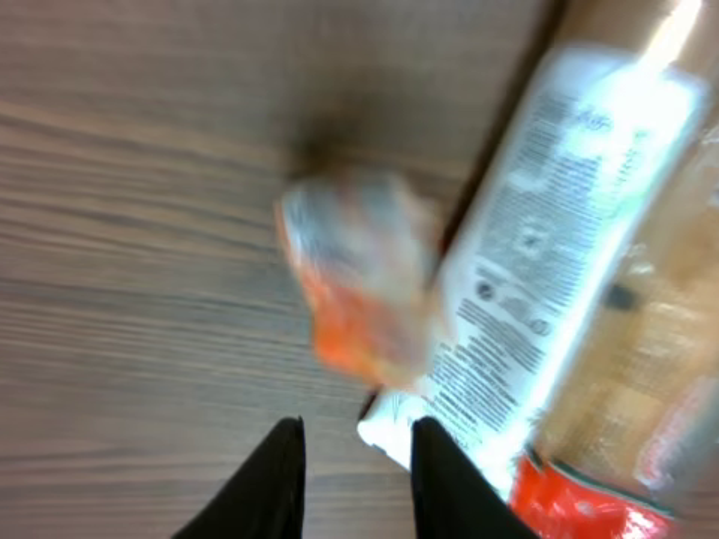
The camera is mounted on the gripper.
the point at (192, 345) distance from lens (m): 0.218
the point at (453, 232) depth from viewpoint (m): 0.200
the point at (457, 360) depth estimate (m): 0.191
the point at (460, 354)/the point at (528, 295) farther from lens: point at (460, 354)
